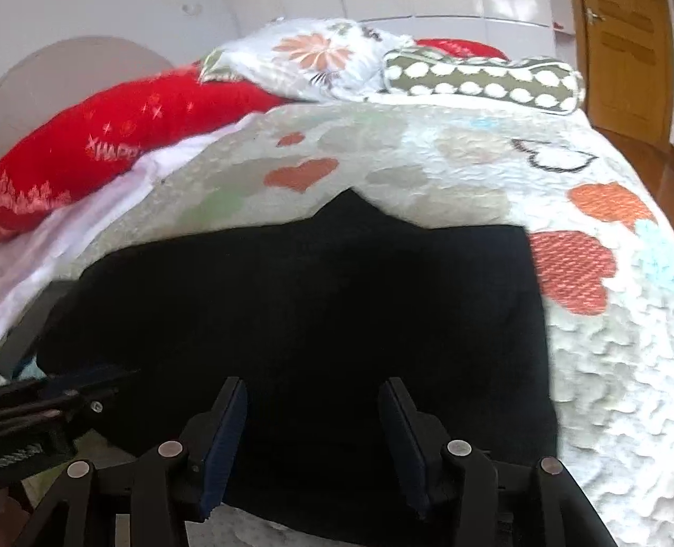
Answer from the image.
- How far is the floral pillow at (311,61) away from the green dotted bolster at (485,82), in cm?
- 37 centimeters
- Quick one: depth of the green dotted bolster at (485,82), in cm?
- Estimated at 50 centimeters.
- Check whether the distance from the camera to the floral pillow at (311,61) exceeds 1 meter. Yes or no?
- no
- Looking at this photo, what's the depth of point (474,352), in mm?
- 142 millimeters.
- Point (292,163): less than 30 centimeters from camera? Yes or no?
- no
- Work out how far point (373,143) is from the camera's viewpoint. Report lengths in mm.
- Approximately 411 millimeters.
